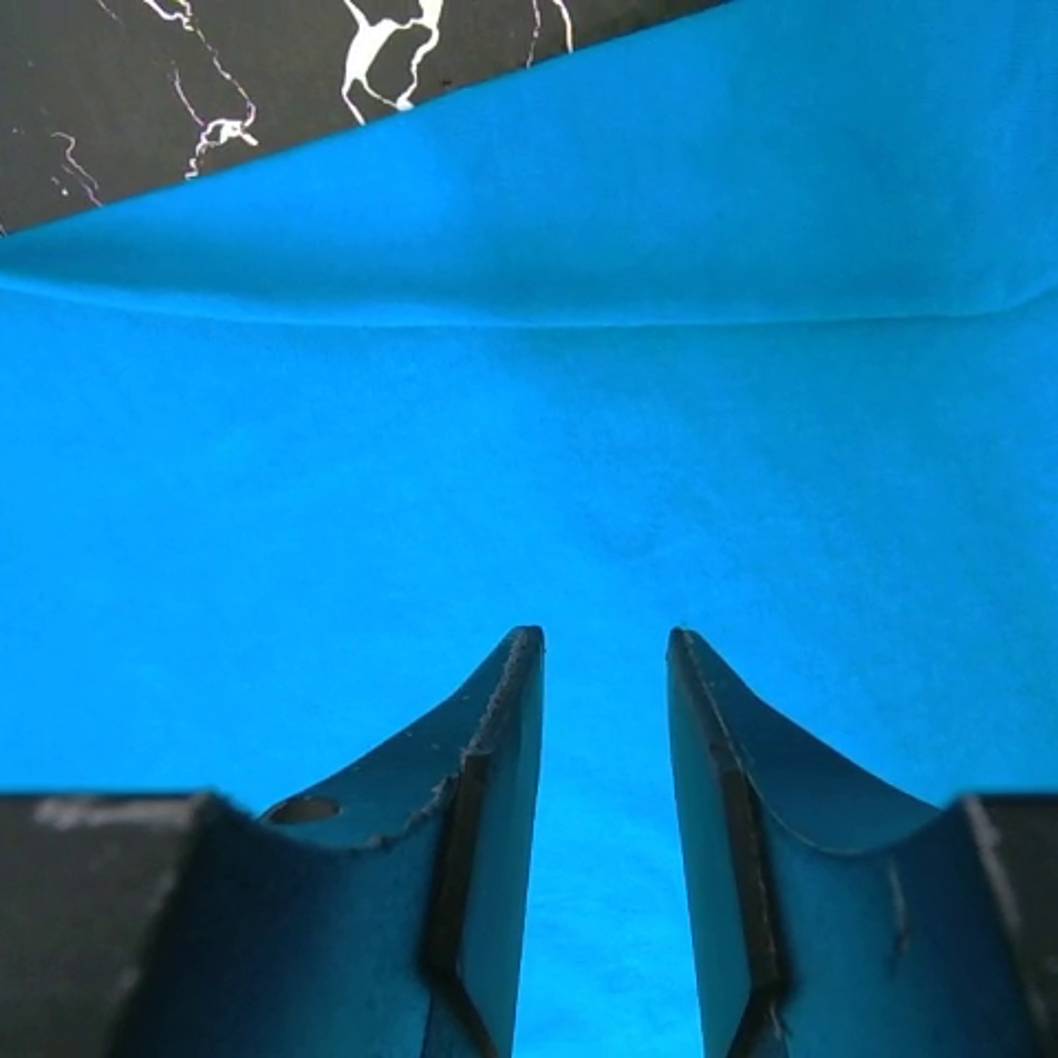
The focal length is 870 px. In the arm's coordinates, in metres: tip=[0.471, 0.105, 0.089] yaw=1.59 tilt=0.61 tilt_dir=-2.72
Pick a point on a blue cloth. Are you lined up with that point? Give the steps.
Blue cloth: pixel (847, 340)
Going straight down, the gripper lands at: (683, 524)
Offset right in the picture ≈ 0.036 m
Offset up in the picture ≈ 0.046 m
Picture right, in the arm's axes = (cos(yaw), sin(yaw)) = (cos(1.59), sin(1.59)) = (-0.019, 1.000)
Picture up, in the arm's axes = (-sin(yaw), cos(yaw)) = (-1.000, -0.019)
Move = offset right × picture right + offset up × picture up = 0.036 × (-0.019, 1.000) + 0.046 × (-1.000, -0.019) = (-0.047, 0.035) m
New position = tip + move = (0.471, 0.105) + (-0.047, 0.035) = (0.424, 0.140) m
Distance to move = √((-0.047)² + 0.035²) = 0.059 m
Lined up (within 0.02 m)? 0.059 ≥ 0.02, so no
